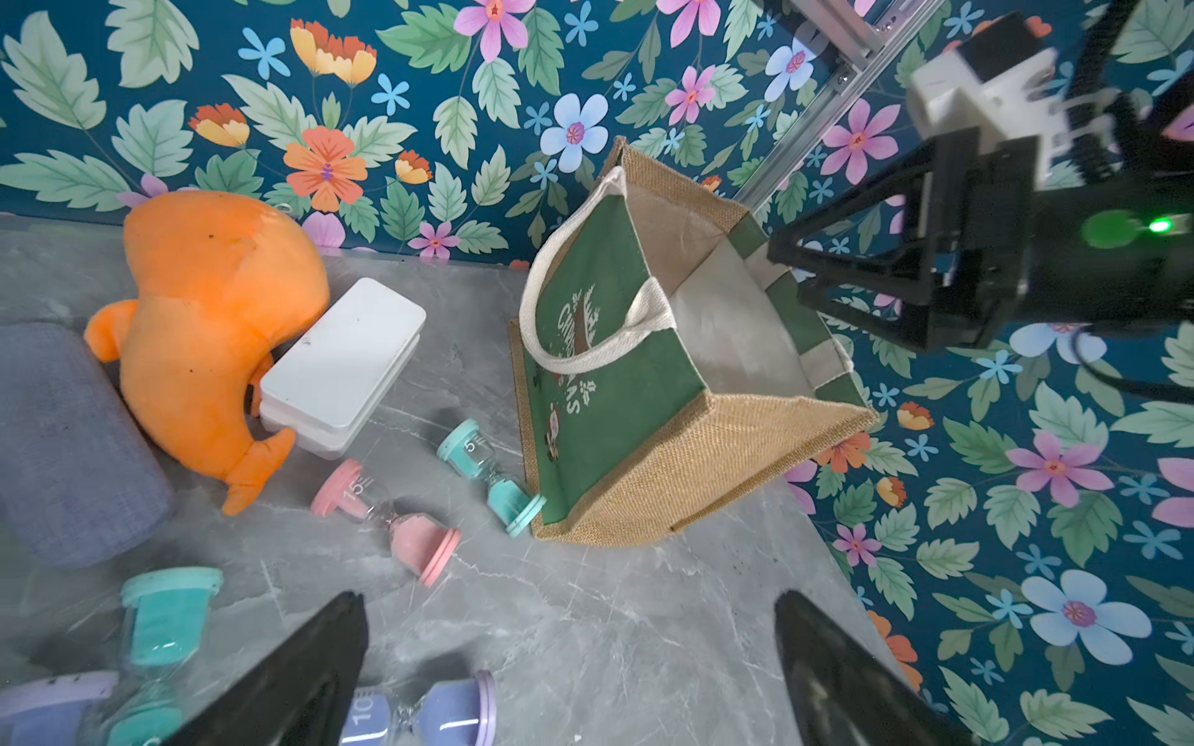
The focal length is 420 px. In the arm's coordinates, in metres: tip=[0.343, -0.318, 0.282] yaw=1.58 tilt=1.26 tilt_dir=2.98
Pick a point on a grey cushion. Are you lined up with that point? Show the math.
Grey cushion: pixel (84, 488)
Spot straight below the gripper: (383, 721)
Gap right in the picture ≈ -0.191 m
Gap up in the picture ≈ 0.087 m
Picture right, in the arm's axes = (cos(yaw), sin(yaw)) = (cos(1.58), sin(1.58)) = (-0.009, 1.000)
Picture up, in the arm's axes = (-sin(yaw), cos(yaw)) = (-1.000, -0.009)
Move = gap right × picture right + gap up × picture up = -0.191 × (-0.009, 1.000) + 0.087 × (-1.000, -0.009) = (-0.085, -0.192) m
Target = tip + move = (0.343, -0.318) + (-0.085, -0.192) = (0.258, -0.510) m
Distance to move = √((-0.085)² + (-0.192)²) = 0.210 m
Lined up (within 0.02 m)? 0.210 ≥ 0.02, so no
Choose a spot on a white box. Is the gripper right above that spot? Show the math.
White box: pixel (325, 386)
Spot straight below the gripper: (383, 721)
Gap right in the picture ≈ -0.102 m
Gap up in the picture ≈ 0.179 m
Picture right, in the arm's axes = (cos(yaw), sin(yaw)) = (cos(1.58), sin(1.58)) = (-0.009, 1.000)
Picture up, in the arm's axes = (-sin(yaw), cos(yaw)) = (-1.000, -0.009)
Move = gap right × picture right + gap up × picture up = -0.102 × (-0.009, 1.000) + 0.179 × (-1.000, -0.009) = (-0.178, -0.104) m
Target = tip + move = (0.343, -0.318) + (-0.178, -0.104) = (0.165, -0.422) m
Distance to move = √((-0.178)² + (-0.104)²) = 0.206 m
Lined up (within 0.02 m)? 0.206 ≥ 0.02, so no
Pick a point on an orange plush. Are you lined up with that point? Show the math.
Orange plush: pixel (226, 265)
Spot straight below the gripper: (383, 721)
Gap right in the picture ≈ -0.185 m
Gap up in the picture ≈ 0.221 m
Picture right, in the arm's axes = (cos(yaw), sin(yaw)) = (cos(1.58), sin(1.58)) = (-0.009, 1.000)
Picture up, in the arm's axes = (-sin(yaw), cos(yaw)) = (-1.000, -0.009)
Move = gap right × picture right + gap up × picture up = -0.185 × (-0.009, 1.000) + 0.221 × (-1.000, -0.009) = (-0.219, -0.187) m
Target = tip + move = (0.343, -0.318) + (-0.219, -0.187) = (0.124, -0.505) m
Distance to move = √((-0.219)² + (-0.187)²) = 0.288 m
Lined up (within 0.02 m)? 0.288 ≥ 0.02, so no
